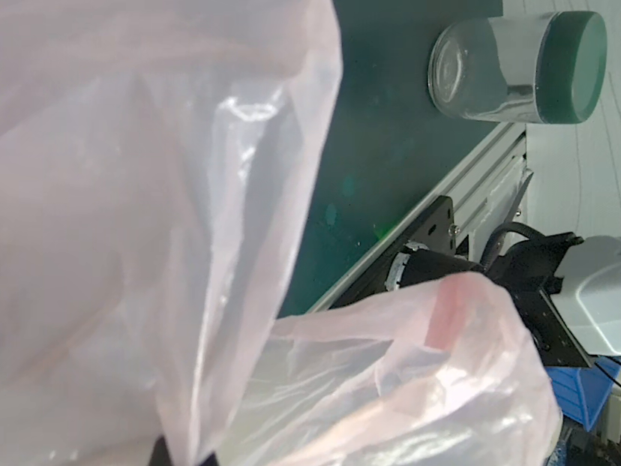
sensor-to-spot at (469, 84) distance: 48 centimetres
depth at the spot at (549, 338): 40 centimetres
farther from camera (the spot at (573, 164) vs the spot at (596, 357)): the spot at (573, 164)
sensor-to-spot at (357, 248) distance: 45 centimetres
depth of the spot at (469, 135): 59 centimetres
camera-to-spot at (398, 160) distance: 48 centimetres
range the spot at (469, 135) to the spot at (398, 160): 14 centimetres
